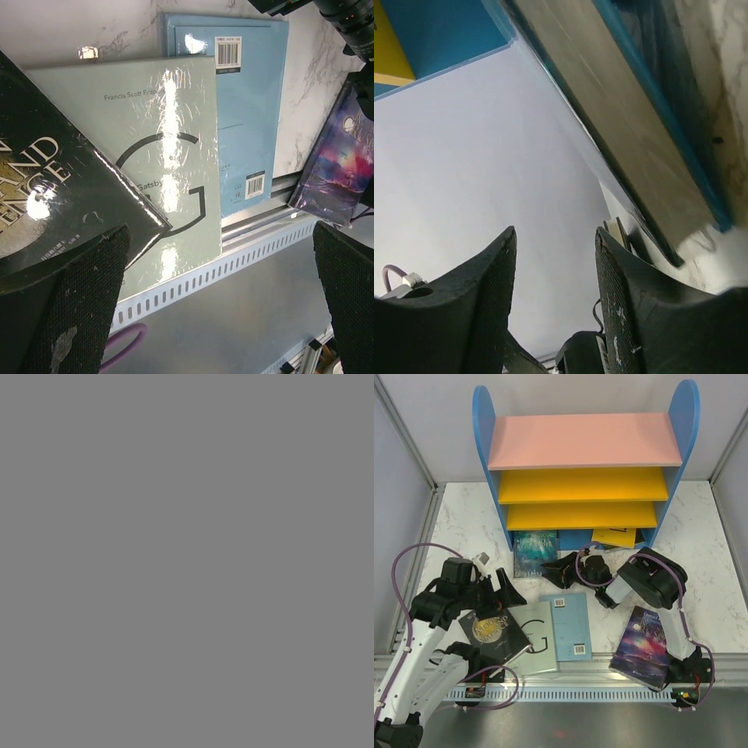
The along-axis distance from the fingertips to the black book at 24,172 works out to 0.05 m.
